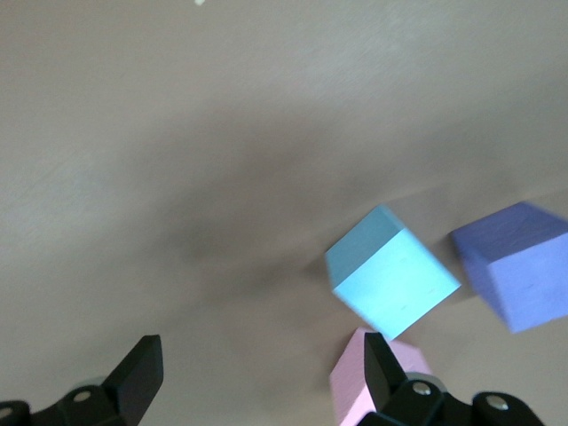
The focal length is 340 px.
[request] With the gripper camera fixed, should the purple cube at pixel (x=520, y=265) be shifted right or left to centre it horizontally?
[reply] left
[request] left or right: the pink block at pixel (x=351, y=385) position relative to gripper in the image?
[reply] right
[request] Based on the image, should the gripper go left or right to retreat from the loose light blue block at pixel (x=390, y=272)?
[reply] left
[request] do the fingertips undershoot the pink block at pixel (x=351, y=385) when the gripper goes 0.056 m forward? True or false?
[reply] true
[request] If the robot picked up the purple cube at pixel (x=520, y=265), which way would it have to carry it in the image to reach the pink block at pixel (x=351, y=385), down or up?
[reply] down
